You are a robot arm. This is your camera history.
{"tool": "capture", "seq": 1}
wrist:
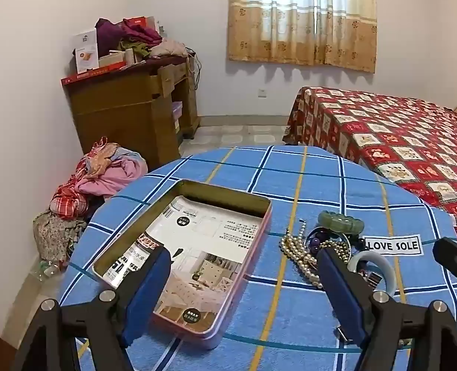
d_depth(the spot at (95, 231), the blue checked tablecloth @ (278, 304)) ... 9cm
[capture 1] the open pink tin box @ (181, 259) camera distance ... 27cm
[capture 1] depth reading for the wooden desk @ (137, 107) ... 113cm
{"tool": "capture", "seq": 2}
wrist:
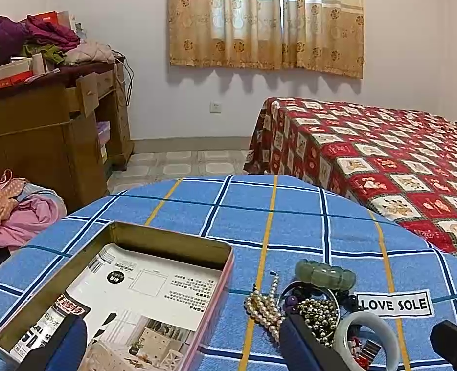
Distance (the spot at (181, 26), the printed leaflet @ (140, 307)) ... 210cm
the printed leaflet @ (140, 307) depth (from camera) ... 27cm
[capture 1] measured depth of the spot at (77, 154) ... 123cm
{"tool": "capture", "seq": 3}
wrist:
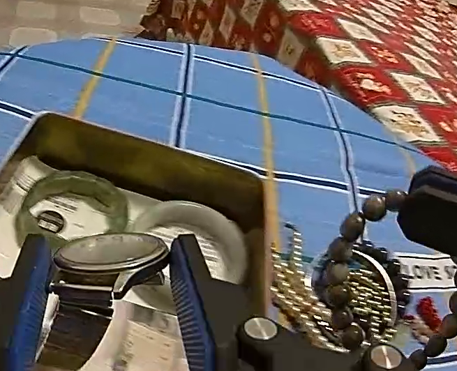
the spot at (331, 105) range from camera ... 46cm
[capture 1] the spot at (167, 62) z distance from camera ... 120cm
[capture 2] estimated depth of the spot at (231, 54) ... 204cm
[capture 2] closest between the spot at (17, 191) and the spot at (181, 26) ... The spot at (17, 191)
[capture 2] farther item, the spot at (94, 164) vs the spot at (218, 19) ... The spot at (218, 19)
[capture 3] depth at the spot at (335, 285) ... 27cm
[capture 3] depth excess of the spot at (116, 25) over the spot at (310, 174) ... 145cm
